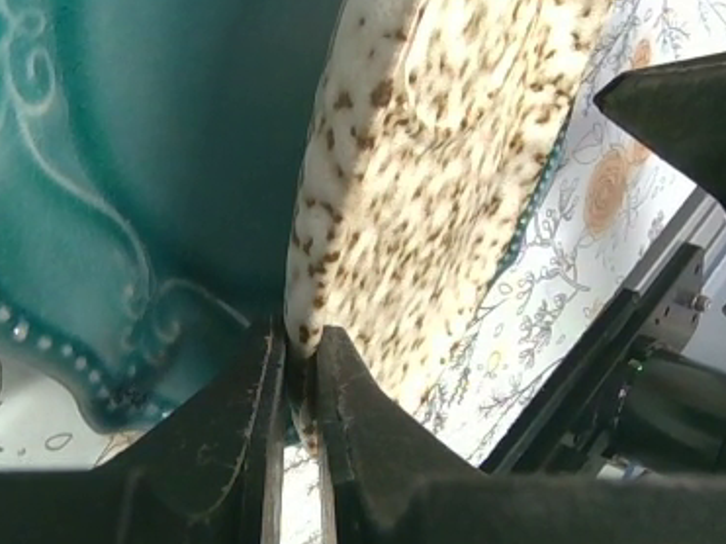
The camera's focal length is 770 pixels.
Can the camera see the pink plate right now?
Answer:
No.
What's the distance from my viewpoint to the teal plate at x=108, y=65?
Answer:
5.4in.
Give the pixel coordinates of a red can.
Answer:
Not visible.
